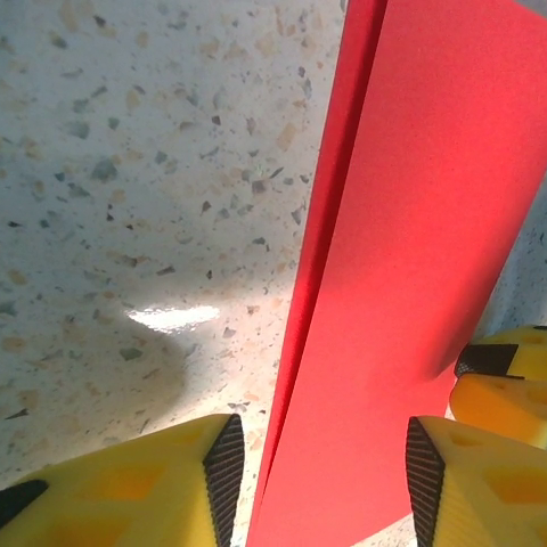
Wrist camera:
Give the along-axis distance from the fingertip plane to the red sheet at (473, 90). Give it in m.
0.064 m.
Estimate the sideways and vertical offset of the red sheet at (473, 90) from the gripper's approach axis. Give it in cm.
Right 4.0 cm; up 6.2 cm.
